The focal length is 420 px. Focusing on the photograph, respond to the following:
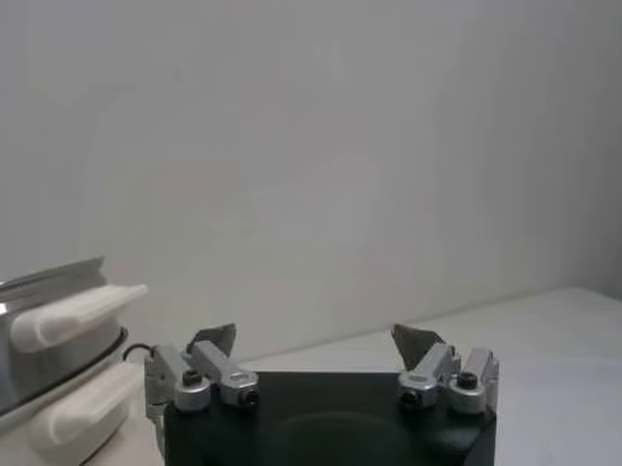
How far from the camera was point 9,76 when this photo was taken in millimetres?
647

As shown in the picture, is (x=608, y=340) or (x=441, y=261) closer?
(x=608, y=340)

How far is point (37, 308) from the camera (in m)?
0.250

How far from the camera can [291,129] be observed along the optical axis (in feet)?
2.011

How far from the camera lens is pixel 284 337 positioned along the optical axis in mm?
634

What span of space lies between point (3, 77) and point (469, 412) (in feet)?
2.638

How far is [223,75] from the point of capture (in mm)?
620

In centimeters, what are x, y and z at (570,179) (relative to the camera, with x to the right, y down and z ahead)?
(36.6, -7.6, 60.4)

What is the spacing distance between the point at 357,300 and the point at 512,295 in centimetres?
22.3

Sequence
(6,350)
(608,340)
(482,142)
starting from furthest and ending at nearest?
(482,142) → (608,340) → (6,350)

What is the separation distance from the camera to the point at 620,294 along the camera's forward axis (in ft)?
2.038

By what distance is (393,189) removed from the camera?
610 millimetres

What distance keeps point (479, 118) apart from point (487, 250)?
0.187 metres

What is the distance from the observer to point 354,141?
23.91 inches

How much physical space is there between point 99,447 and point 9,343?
102 mm

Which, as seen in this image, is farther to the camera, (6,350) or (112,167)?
(112,167)

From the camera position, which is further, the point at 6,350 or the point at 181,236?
the point at 181,236

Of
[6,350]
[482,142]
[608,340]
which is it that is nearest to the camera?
[6,350]

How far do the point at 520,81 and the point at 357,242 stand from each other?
31.6cm

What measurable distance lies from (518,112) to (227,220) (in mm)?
445

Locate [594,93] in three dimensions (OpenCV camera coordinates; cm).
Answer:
(39.1, -19.3, 59.3)

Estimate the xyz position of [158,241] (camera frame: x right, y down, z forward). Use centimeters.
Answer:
(-23.7, 1.3, 64.4)

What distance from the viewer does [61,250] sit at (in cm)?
65.9
